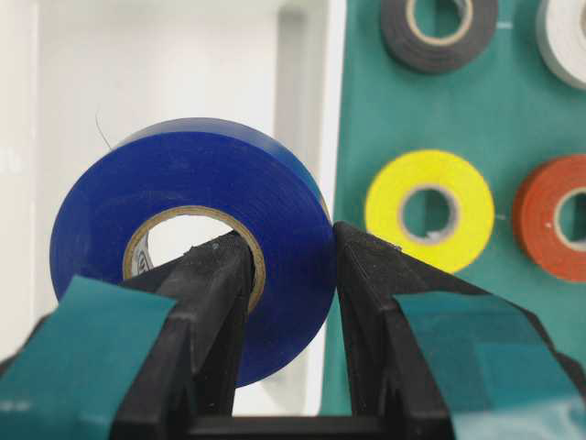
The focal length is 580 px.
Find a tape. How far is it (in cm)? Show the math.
Position in the image: (452, 247)
Opposite edges: (377, 174), (489, 236)
Size in pixels = √((489 - 377)² + (236 - 174)²) = 128 px
True size ≈ 7.7 cm
Depth = focal length × true size / size in pixels = 580 × 7.7 / 128 = 34.9 cm
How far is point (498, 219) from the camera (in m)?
0.367
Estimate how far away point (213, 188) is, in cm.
14.3
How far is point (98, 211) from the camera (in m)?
0.145
